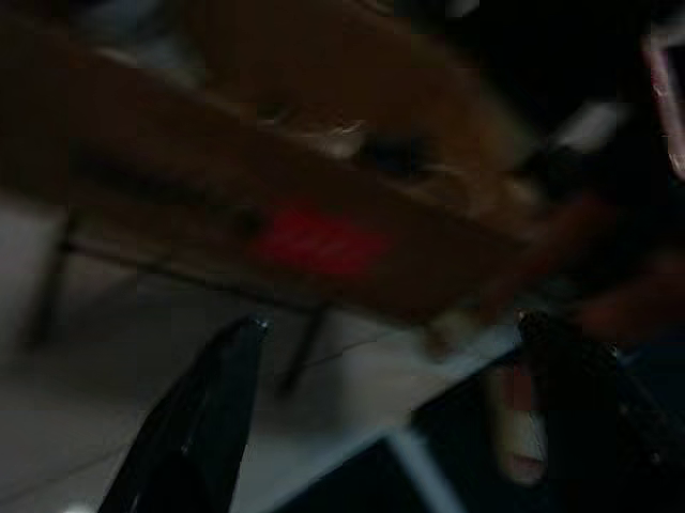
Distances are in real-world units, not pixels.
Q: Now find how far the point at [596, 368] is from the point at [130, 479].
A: 8.0 cm
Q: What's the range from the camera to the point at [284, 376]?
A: 80.8 cm
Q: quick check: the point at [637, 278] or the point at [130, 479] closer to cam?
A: the point at [130, 479]
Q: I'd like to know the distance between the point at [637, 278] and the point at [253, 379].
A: 99.4 cm
